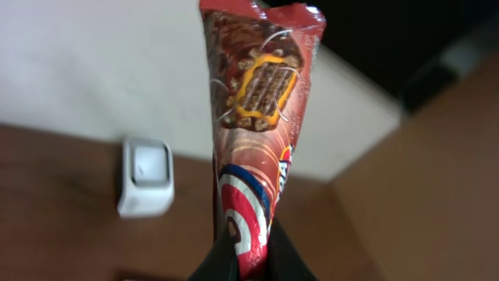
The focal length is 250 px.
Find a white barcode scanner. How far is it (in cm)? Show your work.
Location: (148, 192)
Opposite edges: (144, 216), (151, 139)
Apparent size = √((151 − 144)² + (216 − 139)²) = 77 px
Actual size ≈ 14.2 cm
Depth = focal length × actual size / apparent size = 250 × 14.2 / 77 = 46.1 cm
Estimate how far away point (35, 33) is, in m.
0.344
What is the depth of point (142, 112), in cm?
50.2
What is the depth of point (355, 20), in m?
0.545
